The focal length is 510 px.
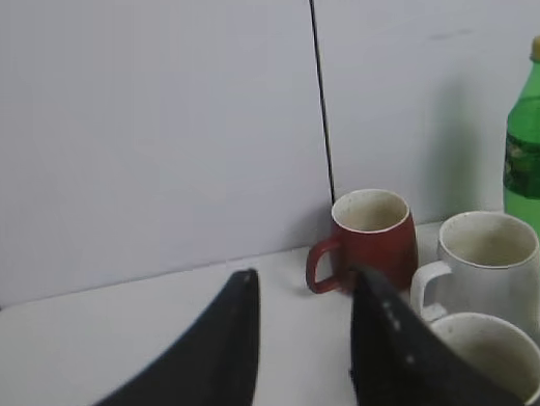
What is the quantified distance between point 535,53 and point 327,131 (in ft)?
0.687

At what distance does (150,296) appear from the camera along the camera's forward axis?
578 mm

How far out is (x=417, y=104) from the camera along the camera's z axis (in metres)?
0.537

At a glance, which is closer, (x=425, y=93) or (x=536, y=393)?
(x=536, y=393)

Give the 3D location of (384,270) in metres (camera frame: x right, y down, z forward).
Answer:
(0.110, 0.065, 0.494)

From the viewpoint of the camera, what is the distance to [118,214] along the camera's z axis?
559mm

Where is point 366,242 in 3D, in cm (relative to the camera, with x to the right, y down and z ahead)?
(9.1, 3.7, 48.1)

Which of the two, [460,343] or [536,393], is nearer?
[536,393]

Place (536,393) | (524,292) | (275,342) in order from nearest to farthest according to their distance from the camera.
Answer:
1. (536,393)
2. (524,292)
3. (275,342)

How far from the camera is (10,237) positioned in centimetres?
55.5

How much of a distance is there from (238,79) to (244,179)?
112 mm

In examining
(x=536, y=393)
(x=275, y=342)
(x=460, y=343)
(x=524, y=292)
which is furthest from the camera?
(x=275, y=342)

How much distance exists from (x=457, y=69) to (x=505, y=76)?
0.057m

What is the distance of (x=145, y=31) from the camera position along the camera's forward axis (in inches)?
18.36

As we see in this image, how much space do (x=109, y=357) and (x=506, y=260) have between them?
38.5 cm

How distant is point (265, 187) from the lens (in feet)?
1.854

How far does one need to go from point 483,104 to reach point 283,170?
231mm

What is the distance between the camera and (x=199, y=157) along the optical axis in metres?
0.537

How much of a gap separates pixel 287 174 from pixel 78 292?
0.275 m

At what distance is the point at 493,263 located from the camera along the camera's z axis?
1.577 ft

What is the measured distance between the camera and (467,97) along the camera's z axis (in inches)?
21.27

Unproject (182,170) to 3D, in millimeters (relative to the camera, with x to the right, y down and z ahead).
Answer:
(-92, -34, 543)
